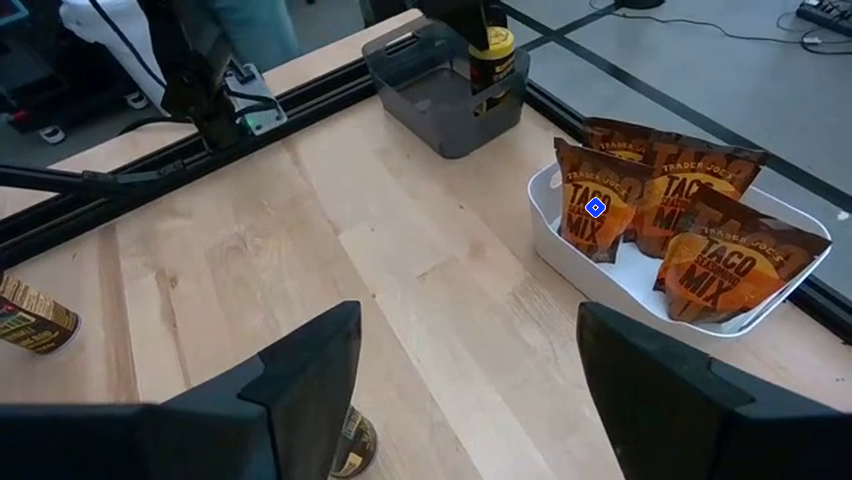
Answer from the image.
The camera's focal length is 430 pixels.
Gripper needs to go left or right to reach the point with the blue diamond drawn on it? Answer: Right
